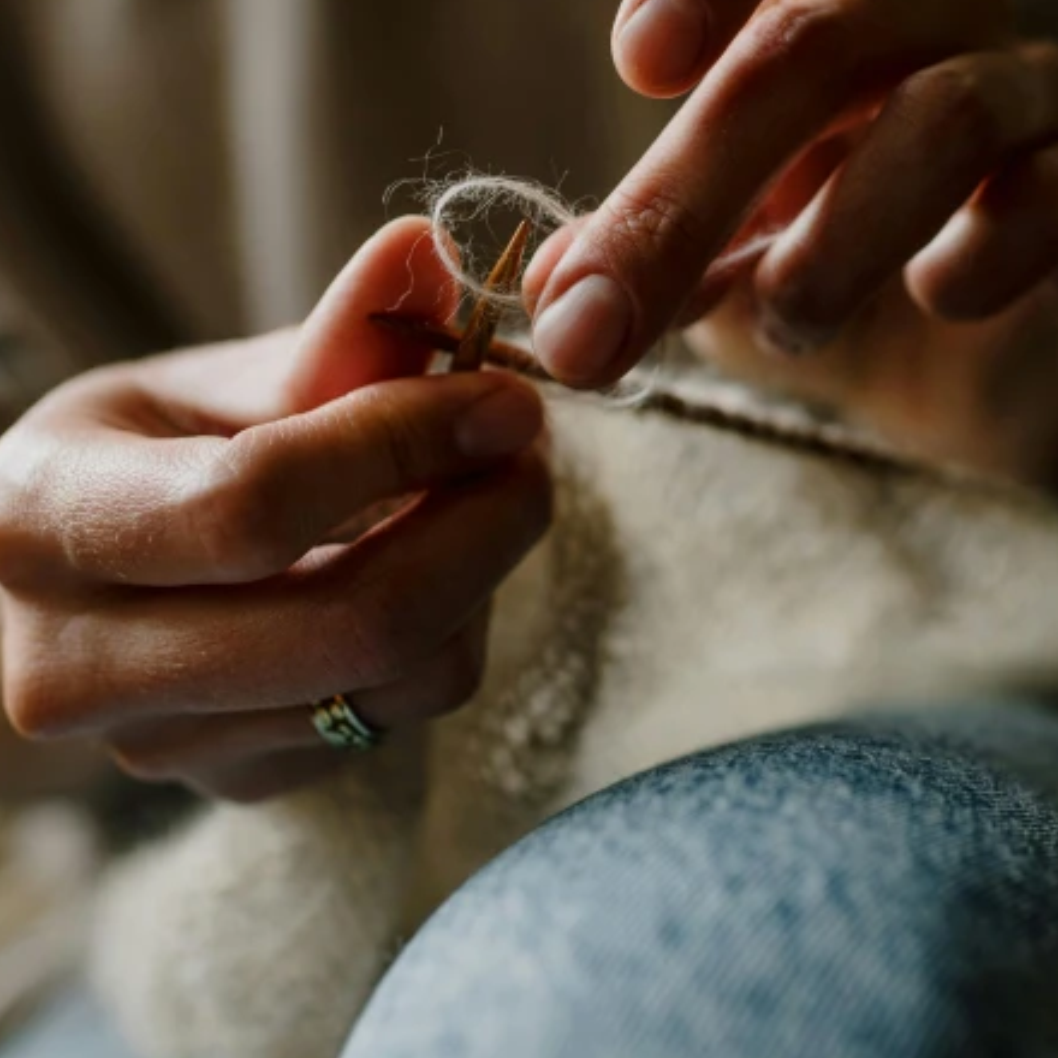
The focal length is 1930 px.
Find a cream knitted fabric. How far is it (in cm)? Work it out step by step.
Location: (616, 693)
Endpoints: (97, 972), (1030, 501)
Apparent size = √((1030 − 97)² + (972 − 501)²) = 1045 px
True size ≈ 16.0 cm
Distance from the camera = focal length × true size ÷ apparent size = 1930 × 16.0 ÷ 1045 = 29.6 cm
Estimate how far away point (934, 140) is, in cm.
25.5
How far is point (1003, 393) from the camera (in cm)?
31.3
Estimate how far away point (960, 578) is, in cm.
32.1
